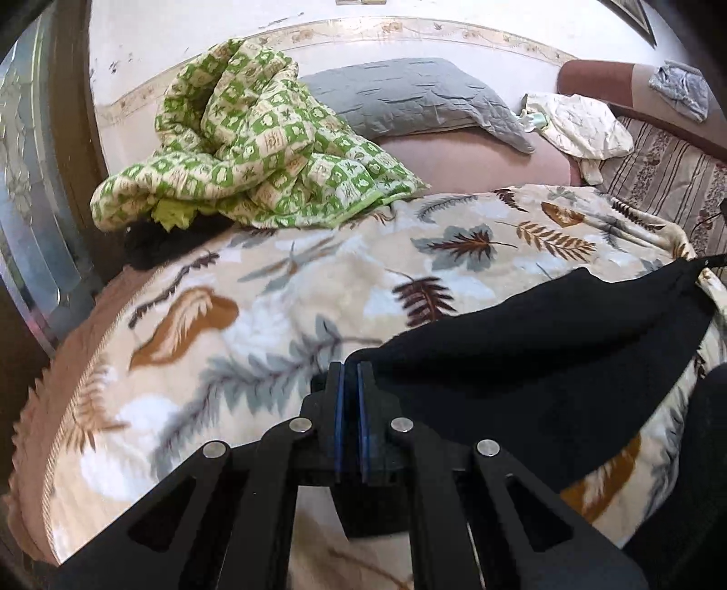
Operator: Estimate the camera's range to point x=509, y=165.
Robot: 0.615m.
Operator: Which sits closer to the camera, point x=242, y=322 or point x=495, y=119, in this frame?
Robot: Point x=242, y=322.
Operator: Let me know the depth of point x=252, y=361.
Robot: 0.232m.
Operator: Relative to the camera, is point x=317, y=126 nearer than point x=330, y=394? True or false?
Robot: False.
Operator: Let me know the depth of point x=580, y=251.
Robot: 0.330m.
